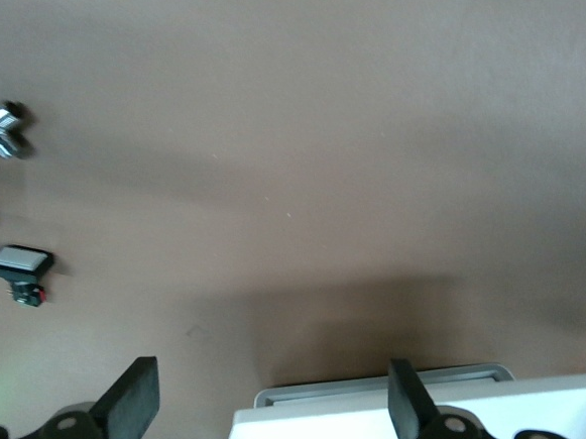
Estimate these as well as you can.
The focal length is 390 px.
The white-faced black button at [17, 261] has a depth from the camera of 14.6 inches.
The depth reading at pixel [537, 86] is 12.4 inches.
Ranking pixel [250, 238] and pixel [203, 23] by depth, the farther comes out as pixel [250, 238].
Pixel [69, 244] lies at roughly 15.3 inches from the camera.
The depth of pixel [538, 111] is 12.7 inches.
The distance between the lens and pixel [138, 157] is 13.8 inches.
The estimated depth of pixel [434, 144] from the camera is 13.3 inches.
